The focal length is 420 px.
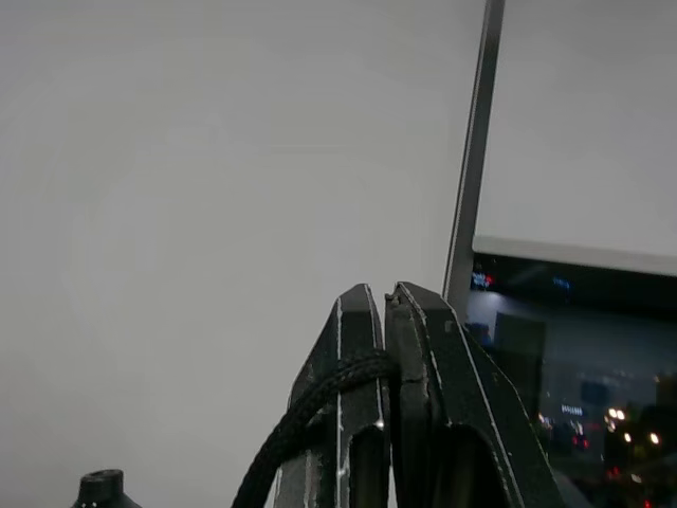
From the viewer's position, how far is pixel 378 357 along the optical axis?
0.066m

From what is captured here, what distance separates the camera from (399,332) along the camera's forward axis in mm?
75

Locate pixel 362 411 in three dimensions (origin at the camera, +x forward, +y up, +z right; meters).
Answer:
(0.060, -0.023, 0.004)

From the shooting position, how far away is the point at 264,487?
0.062m

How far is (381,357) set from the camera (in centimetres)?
6.7

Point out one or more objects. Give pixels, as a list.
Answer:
- drawstring cord [308, 407]

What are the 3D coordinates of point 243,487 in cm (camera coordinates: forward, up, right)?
(6.3, -3.6, -1.4)

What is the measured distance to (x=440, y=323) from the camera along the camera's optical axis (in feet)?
0.248

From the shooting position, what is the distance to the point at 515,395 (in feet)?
0.215

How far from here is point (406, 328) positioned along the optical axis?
75mm

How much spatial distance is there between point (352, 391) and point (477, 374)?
0.021 meters

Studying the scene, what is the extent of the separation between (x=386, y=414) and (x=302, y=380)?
16mm

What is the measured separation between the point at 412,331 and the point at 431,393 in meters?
0.013

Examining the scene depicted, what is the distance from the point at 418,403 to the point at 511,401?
0.048 ft

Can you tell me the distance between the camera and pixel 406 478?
0.208ft
